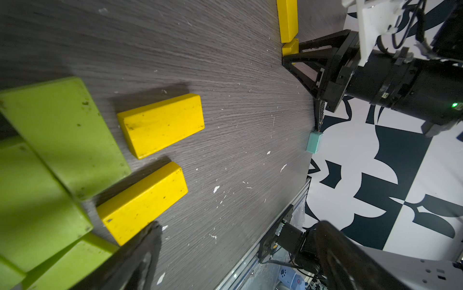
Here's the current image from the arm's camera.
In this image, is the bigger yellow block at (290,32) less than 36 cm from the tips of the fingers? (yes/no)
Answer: Yes
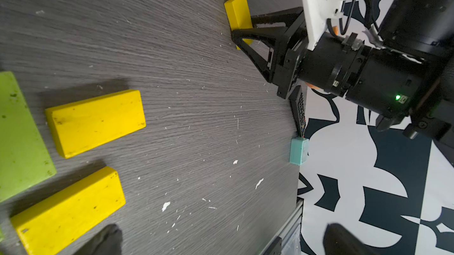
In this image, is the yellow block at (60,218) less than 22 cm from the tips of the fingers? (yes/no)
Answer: Yes
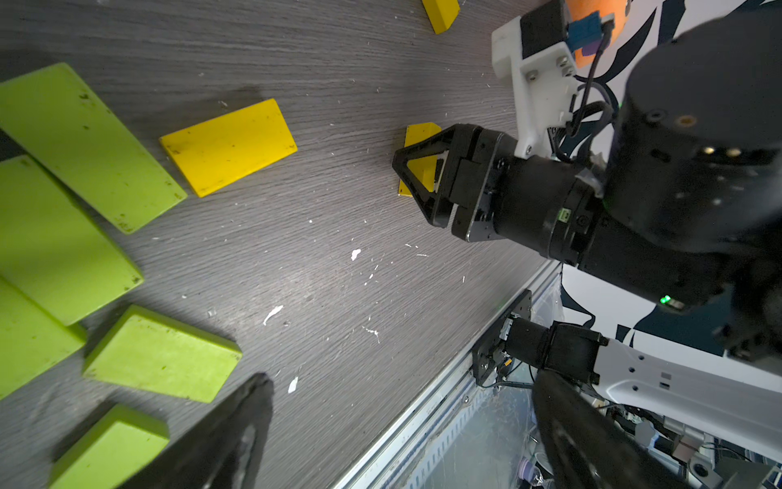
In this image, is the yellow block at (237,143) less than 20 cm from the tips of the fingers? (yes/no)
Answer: Yes
